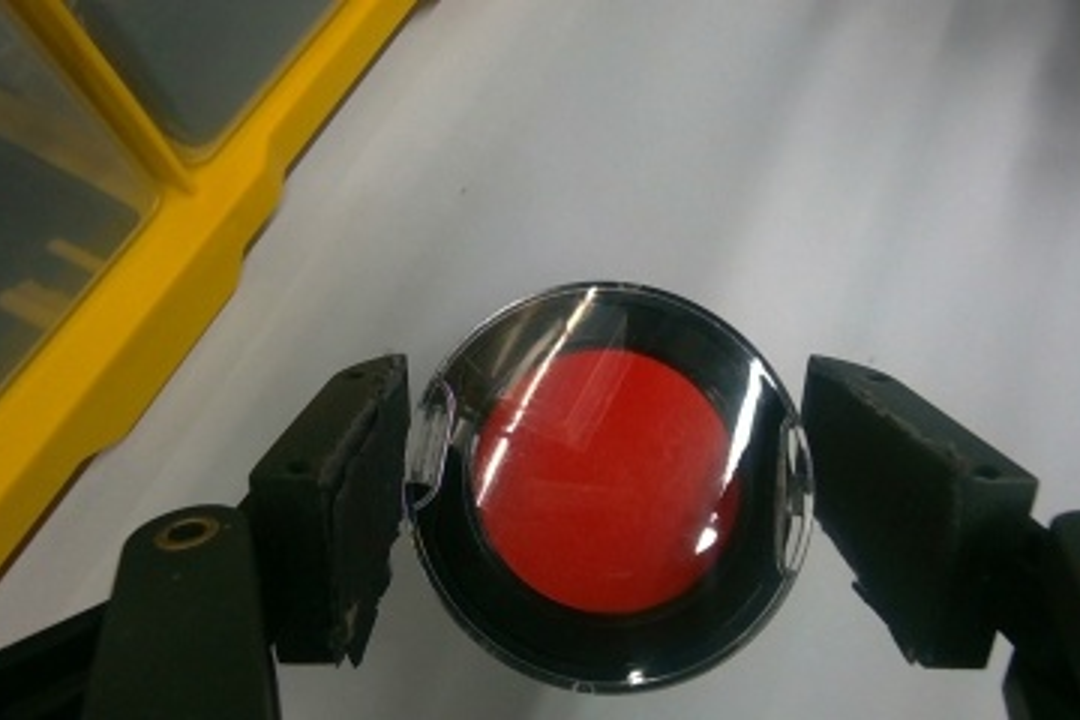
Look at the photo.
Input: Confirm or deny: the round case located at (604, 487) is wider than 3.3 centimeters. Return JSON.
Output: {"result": true}
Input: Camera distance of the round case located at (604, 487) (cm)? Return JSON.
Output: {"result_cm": 8.3}
